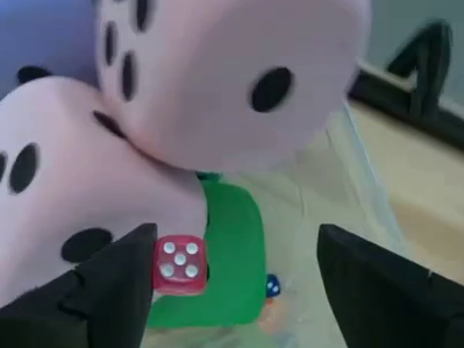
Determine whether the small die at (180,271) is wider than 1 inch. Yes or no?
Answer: no
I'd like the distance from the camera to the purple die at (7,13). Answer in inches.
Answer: 6.1
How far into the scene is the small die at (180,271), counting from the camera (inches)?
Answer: 3.8
